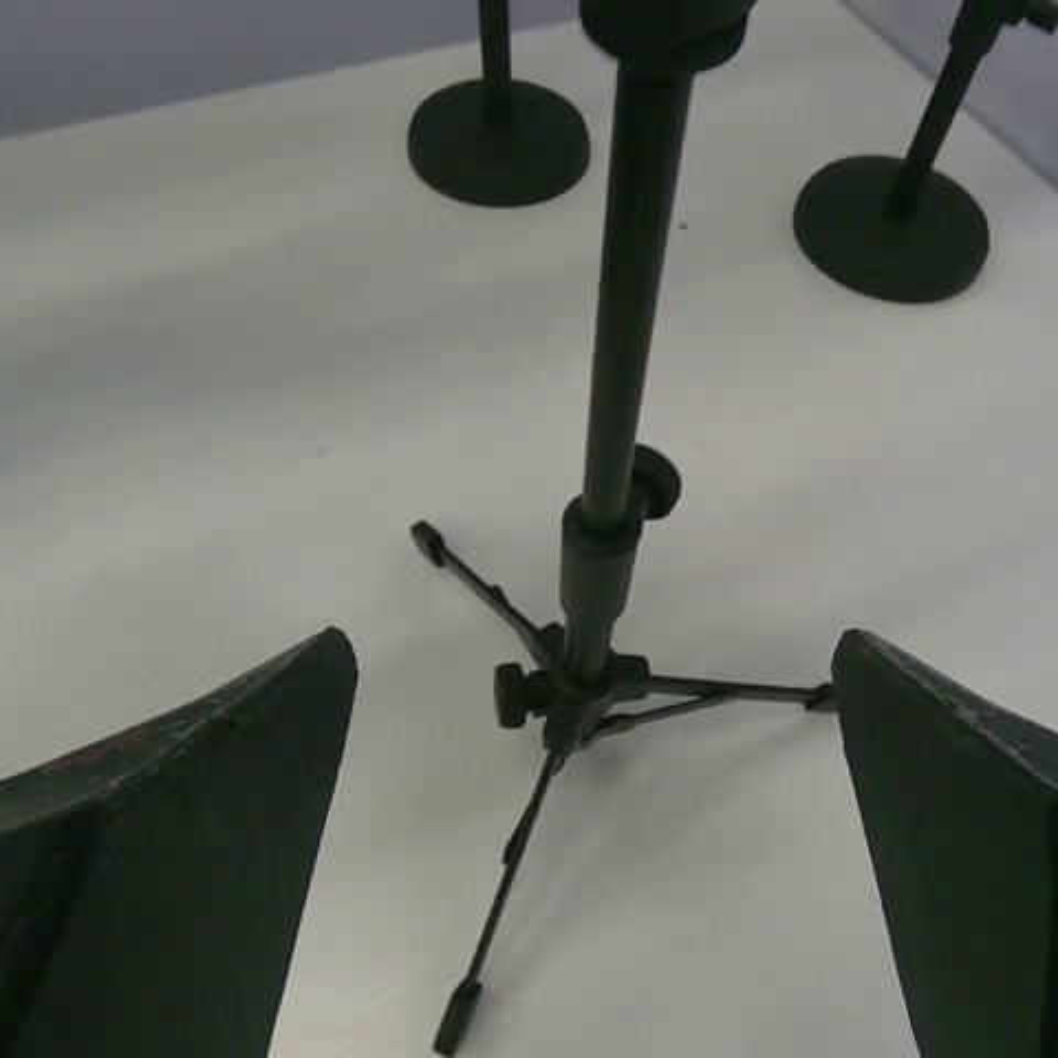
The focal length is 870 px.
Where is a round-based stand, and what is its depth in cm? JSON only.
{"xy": [913, 258], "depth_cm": 48.0}
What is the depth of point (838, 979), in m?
0.298
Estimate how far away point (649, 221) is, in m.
0.130
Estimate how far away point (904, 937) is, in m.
0.118
